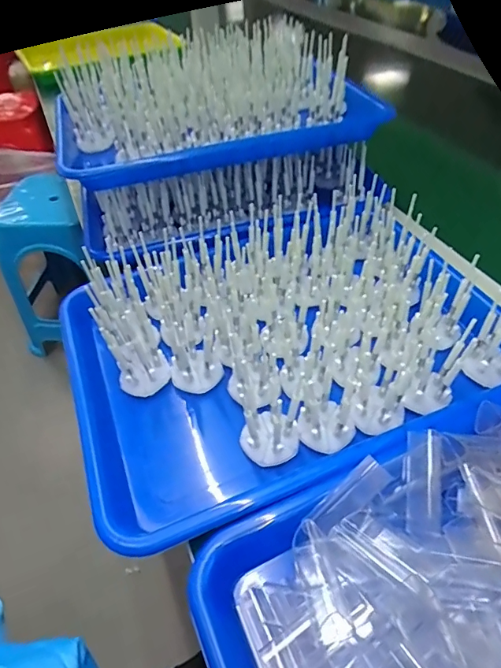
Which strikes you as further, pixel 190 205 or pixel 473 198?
pixel 473 198

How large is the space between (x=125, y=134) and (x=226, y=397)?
0.895 ft

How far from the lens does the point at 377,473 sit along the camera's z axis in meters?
0.25

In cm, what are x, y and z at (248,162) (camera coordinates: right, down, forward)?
(-0.2, -17.4, 45.8)

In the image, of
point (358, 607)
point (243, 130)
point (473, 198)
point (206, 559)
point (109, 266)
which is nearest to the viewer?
point (358, 607)

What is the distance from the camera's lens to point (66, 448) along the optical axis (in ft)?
6.04

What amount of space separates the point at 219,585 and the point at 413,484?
121 mm

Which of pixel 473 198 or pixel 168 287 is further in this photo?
pixel 473 198

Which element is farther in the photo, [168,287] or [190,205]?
[190,205]

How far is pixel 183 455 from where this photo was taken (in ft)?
1.03

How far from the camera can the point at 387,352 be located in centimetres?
33.6

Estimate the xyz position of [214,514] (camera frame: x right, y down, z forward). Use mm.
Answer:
(-20, 103, 255)

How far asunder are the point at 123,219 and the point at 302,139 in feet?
0.64

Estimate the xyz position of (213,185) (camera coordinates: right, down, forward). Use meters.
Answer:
(-0.039, -0.154, 0.466)

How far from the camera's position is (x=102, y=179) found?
0.40 metres

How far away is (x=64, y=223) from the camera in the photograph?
1.14m

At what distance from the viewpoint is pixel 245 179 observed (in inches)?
18.58

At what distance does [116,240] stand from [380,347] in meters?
0.29

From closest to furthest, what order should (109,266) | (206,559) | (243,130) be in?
(206,559), (109,266), (243,130)

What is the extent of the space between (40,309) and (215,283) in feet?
4.79

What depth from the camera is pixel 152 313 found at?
1.342 ft

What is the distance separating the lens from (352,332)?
0.35 m

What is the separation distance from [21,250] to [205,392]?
113.5 centimetres
